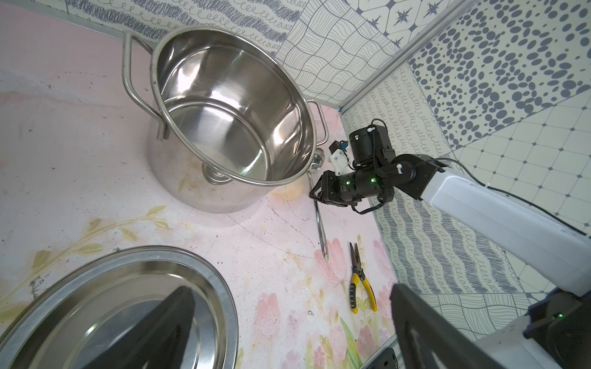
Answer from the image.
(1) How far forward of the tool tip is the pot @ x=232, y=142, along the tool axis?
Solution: About 39.9 cm, forward only.
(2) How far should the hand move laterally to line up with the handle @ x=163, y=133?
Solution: That's 16.3 cm to the left.
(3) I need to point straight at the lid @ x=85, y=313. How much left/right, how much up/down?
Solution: 25.0 cm to the left and 16.0 cm down should do it.
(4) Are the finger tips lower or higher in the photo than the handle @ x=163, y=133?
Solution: The finger tips are lower in the photo.
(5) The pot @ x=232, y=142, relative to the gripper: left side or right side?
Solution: Hmm, left.
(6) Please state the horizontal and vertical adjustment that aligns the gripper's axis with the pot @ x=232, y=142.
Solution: The sideways and vertical offset from the gripper's axis to the pot @ x=232, y=142 is 13.5 cm to the left and 5.6 cm down.
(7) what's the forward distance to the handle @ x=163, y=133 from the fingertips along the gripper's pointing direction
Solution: 19.7 cm or so.
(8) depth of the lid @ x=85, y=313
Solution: Close to 25.0 cm.
